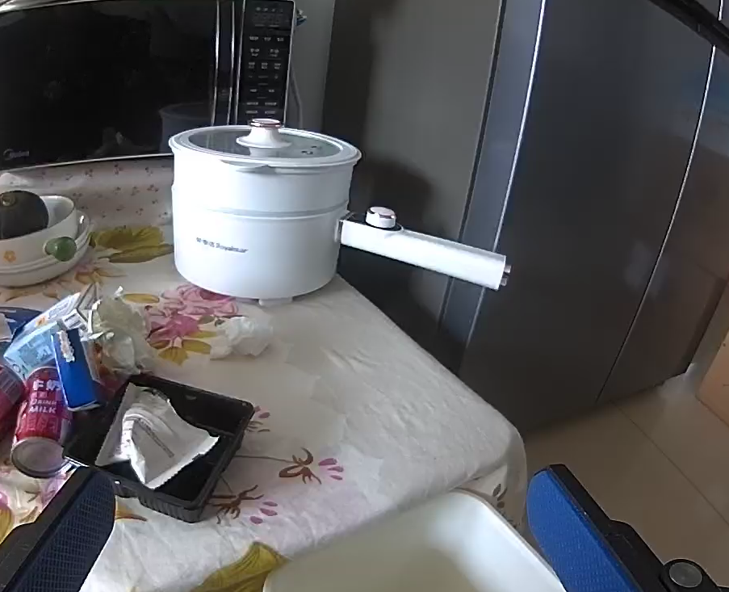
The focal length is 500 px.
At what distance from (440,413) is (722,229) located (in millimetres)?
874

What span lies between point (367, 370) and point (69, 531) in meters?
0.434

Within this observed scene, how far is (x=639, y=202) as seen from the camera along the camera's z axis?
68.2cm

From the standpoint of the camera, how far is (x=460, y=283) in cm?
66.5

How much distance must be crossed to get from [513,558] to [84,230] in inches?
25.26

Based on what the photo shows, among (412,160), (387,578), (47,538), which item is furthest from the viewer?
(412,160)

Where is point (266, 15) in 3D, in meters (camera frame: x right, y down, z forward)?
(-0.133, -0.409, 0.630)

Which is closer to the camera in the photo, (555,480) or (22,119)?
(555,480)

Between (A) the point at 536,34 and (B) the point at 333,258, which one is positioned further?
(B) the point at 333,258

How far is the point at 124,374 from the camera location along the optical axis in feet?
1.232

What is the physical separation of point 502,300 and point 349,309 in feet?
0.668

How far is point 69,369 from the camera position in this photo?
1.010ft

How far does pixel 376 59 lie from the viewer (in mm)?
803

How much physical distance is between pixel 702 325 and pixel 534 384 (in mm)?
652

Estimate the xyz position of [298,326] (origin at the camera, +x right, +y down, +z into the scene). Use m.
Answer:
(-0.075, 0.035, 0.560)

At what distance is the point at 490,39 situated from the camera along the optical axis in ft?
1.782

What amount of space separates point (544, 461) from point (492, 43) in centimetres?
69.2

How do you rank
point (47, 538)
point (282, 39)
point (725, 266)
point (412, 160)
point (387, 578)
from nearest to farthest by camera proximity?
point (47, 538)
point (387, 578)
point (282, 39)
point (412, 160)
point (725, 266)

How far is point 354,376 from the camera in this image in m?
0.495

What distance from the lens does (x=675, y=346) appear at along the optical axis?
3.340 ft

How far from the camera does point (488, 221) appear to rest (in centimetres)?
59.8

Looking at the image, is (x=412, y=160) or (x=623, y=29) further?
(x=412, y=160)

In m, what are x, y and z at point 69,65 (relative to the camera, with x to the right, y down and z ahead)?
(-0.399, -0.330, 0.549)
